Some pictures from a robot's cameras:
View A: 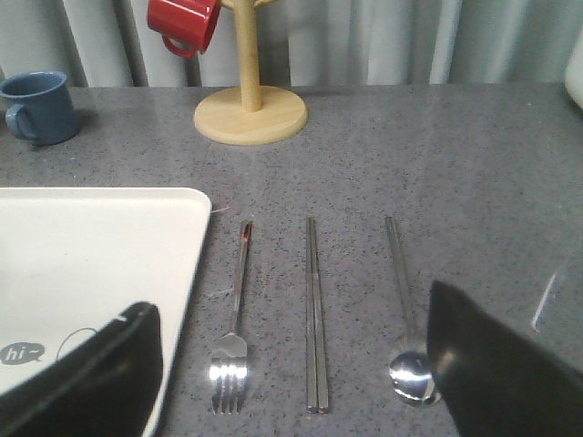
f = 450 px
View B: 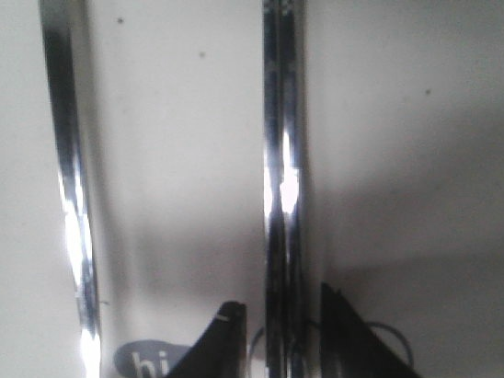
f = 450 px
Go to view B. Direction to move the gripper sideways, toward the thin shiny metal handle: left.
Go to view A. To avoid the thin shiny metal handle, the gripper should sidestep left.
